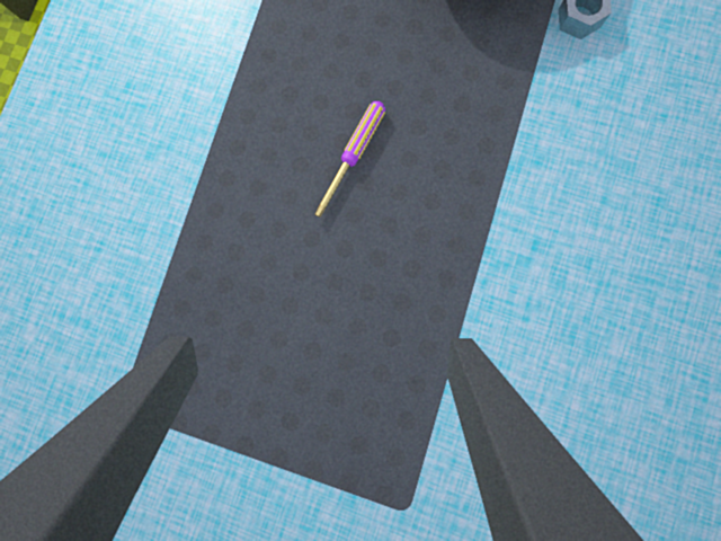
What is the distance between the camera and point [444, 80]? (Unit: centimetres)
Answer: 41 centimetres
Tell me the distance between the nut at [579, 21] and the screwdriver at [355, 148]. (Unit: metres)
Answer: 0.24 metres
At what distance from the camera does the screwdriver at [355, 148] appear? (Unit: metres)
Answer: 0.39 metres
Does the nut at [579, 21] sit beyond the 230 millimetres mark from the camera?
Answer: Yes
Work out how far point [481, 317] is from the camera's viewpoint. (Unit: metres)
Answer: 0.38 metres
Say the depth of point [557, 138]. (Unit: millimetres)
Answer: 394 millimetres
